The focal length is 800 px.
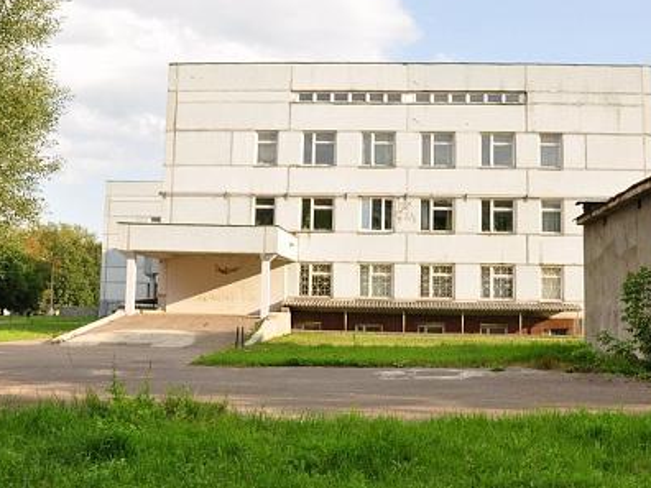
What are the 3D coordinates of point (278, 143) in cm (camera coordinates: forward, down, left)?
(4123, -520, 241)

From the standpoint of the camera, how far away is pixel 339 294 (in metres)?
40.1

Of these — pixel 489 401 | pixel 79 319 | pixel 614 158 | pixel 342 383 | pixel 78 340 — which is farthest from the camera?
pixel 79 319

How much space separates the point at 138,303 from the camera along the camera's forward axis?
54826 millimetres

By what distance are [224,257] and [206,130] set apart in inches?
270

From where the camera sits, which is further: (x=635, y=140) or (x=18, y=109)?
(x=635, y=140)

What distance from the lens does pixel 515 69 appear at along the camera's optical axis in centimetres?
4044

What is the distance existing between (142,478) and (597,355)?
13751 mm

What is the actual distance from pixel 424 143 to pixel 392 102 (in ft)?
9.19

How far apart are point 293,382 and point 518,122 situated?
30127mm

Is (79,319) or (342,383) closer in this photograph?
(342,383)

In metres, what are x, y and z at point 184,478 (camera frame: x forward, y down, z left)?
(5.56, 1.61, 0.96)

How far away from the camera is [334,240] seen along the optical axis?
40.4 m

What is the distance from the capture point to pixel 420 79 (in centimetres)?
4104

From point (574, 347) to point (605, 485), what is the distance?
16124 mm

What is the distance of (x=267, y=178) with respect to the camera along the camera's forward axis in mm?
40999

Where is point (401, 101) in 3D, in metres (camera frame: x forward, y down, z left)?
(41.15, -7.46, -3.99)

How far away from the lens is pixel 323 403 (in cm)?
1009

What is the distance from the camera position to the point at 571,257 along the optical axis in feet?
128

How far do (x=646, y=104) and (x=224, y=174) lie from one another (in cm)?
2194

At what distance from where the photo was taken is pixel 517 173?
39.8 metres

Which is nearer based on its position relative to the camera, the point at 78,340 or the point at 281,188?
the point at 78,340

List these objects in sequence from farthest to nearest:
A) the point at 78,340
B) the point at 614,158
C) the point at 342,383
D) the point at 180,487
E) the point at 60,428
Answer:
the point at 614,158 → the point at 78,340 → the point at 342,383 → the point at 60,428 → the point at 180,487
